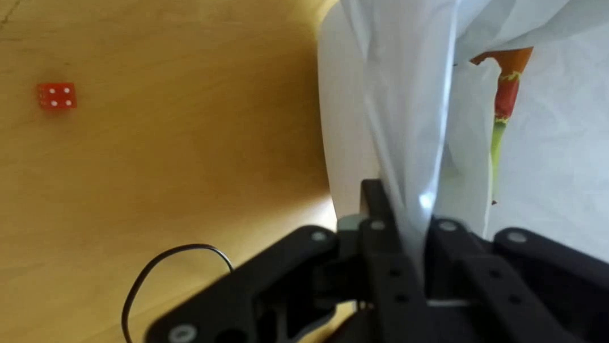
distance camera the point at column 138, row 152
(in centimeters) Looks like 28.4 cm.
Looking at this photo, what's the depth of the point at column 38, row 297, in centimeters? Estimated at 25.5 cm.
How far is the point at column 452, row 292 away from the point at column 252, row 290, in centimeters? Somewhere around 5.0 cm.
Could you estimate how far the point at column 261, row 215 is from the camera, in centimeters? About 36.5 cm from the camera.
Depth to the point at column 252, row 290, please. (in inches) The camera is 3.8 in from the point at column 252, row 290.
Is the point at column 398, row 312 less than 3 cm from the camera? No
